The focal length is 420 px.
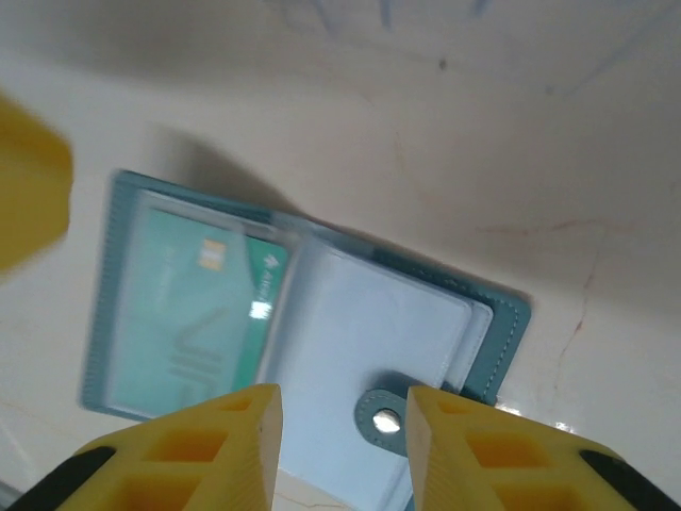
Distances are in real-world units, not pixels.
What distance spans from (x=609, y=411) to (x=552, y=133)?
0.095m

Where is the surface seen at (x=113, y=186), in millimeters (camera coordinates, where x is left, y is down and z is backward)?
(81, -25, -149)

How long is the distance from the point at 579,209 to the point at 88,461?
0.466 ft

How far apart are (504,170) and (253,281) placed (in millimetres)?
98

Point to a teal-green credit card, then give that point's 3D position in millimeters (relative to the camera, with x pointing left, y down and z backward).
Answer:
(193,320), at (57, 26, -165)

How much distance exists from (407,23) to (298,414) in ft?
0.491

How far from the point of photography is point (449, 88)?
13.8cm

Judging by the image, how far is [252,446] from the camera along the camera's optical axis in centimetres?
6.9

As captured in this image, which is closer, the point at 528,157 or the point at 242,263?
the point at 528,157

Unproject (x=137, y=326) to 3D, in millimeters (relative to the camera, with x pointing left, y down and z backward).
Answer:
(79, 28, -165)

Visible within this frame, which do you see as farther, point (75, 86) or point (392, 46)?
point (75, 86)

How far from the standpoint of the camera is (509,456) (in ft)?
0.234

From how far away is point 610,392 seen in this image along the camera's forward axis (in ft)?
0.456

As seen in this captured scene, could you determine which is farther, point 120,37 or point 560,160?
point 120,37

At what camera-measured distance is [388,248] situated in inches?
6.06

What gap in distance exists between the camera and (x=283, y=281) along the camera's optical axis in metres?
0.160

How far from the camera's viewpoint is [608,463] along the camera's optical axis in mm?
60

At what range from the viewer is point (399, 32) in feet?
0.458
